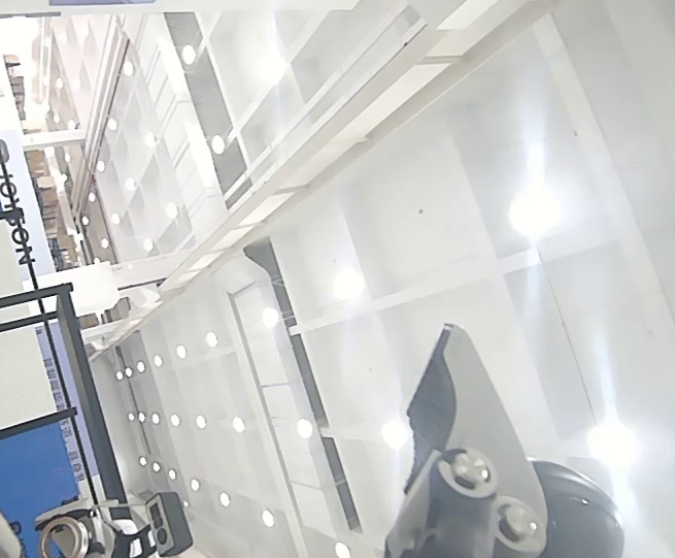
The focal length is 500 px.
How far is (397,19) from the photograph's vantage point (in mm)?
4164

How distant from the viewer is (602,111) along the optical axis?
10.936 feet

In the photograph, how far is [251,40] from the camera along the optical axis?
4.753 m

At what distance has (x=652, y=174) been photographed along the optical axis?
3170mm

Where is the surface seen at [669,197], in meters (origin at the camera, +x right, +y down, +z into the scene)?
(1.748, -0.429, 3.121)

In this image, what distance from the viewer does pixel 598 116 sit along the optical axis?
3.349 meters

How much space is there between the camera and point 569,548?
0.625m

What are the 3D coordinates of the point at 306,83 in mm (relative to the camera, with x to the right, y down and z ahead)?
(-282, -1798, 4711)

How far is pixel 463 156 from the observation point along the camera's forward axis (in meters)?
4.091

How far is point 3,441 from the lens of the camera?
2.572 m

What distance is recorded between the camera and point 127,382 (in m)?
5.896
